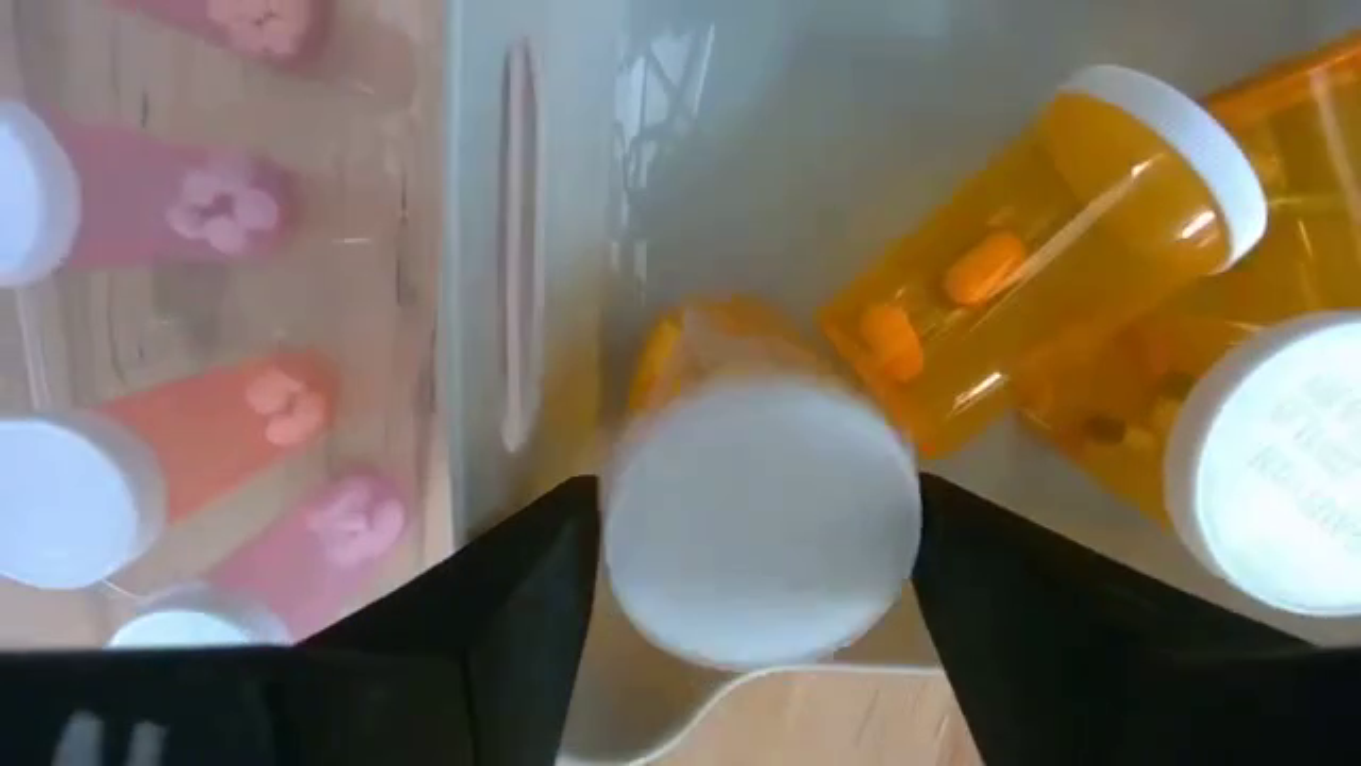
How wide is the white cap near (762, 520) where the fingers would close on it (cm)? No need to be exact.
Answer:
4 cm.
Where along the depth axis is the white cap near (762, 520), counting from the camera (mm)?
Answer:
88 mm.
